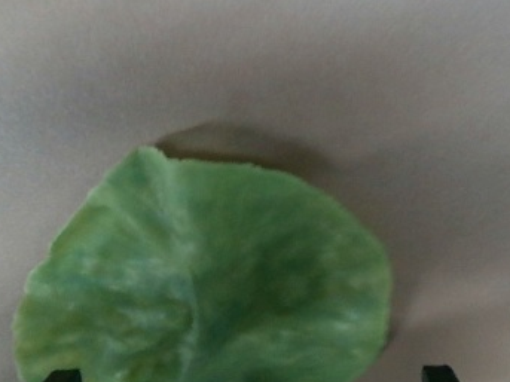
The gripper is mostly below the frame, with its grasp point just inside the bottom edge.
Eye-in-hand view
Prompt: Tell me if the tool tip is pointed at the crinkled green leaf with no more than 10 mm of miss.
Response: No.

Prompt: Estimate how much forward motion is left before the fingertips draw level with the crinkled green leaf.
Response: 14 mm.

